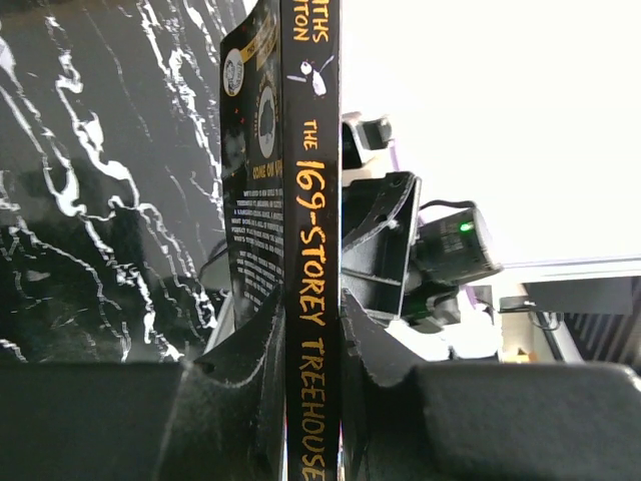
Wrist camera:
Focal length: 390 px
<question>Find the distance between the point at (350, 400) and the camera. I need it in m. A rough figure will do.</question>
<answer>0.09 meters</answer>
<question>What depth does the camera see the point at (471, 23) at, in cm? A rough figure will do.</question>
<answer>54 centimeters</answer>
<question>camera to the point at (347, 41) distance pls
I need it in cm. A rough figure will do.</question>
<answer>57 centimeters</answer>
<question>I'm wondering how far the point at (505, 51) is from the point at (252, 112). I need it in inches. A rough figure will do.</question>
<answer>21 inches</answer>
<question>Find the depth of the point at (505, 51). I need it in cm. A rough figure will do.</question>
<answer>56 centimeters</answer>
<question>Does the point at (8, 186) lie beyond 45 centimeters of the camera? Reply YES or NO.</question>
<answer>NO</answer>
